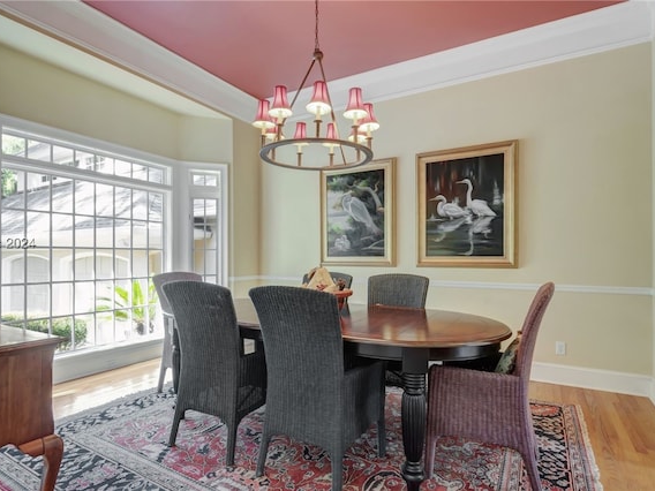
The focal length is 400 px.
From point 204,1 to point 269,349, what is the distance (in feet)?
8.68

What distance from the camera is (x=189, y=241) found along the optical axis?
15.5ft

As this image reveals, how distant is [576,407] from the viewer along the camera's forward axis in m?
3.01

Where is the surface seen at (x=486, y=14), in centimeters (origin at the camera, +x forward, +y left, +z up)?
(323, -127, 185)

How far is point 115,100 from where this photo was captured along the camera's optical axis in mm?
4017

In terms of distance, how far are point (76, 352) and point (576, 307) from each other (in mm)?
4555

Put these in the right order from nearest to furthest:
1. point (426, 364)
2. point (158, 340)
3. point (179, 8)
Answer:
point (426, 364)
point (179, 8)
point (158, 340)

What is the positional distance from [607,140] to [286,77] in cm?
306

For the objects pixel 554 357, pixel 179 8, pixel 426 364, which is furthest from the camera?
pixel 554 357

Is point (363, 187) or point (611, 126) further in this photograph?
point (363, 187)

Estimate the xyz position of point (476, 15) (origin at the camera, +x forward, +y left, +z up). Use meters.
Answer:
(3.24, -1.20, 1.85)

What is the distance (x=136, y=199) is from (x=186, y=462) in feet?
10.2

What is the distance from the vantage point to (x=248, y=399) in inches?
89.4

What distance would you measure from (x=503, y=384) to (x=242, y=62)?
3.65m

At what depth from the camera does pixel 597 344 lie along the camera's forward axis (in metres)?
3.45

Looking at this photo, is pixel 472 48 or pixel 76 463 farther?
pixel 472 48

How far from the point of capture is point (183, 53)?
12.4ft

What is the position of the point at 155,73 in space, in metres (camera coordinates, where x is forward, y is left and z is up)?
(3.76, 1.65, 1.65)

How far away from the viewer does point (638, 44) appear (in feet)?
10.8

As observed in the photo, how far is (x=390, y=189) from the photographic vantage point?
430 cm

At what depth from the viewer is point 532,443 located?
1.84m

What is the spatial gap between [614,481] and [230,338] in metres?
2.09

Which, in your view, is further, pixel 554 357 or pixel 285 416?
pixel 554 357
